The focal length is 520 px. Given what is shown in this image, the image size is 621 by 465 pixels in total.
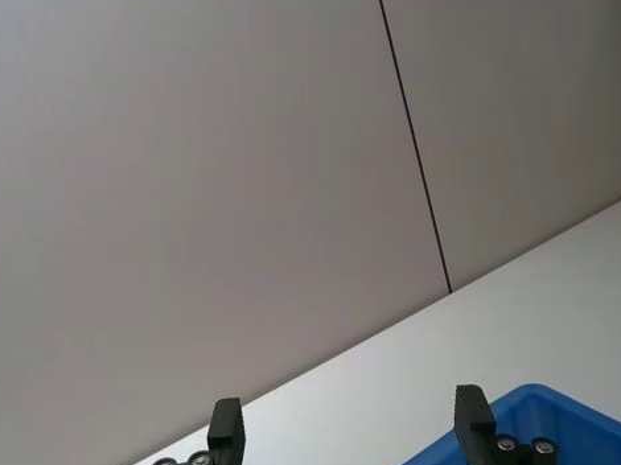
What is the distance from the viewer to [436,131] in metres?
0.603

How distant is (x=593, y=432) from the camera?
300mm

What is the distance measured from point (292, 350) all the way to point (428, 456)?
0.893 feet

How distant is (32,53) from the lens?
422mm

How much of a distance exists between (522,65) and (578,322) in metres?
0.322

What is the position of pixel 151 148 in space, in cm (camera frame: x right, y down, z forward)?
(-14.3, -7.5, 47.1)

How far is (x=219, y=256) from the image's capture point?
1.673 ft

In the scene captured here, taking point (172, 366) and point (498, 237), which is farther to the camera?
point (498, 237)

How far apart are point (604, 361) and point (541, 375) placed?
5.7 cm

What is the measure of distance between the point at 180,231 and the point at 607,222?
564mm

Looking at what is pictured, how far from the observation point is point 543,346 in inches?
19.31

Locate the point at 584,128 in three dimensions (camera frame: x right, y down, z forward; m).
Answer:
(0.372, -0.141, 0.696)

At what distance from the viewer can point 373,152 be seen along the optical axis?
571 mm

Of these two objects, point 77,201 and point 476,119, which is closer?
point 77,201

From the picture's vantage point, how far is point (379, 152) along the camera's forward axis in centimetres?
57.4

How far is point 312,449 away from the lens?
44.3cm

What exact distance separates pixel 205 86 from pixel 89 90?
0.100 metres

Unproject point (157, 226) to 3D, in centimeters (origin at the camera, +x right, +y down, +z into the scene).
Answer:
(-14.0, -0.5, 47.9)

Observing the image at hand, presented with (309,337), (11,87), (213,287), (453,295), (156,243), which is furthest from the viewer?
(453,295)

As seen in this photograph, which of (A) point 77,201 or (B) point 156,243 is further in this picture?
(B) point 156,243

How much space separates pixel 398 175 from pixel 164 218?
262mm

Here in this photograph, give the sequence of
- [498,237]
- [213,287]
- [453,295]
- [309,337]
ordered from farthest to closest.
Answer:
[498,237] → [453,295] → [309,337] → [213,287]

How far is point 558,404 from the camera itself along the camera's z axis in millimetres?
320
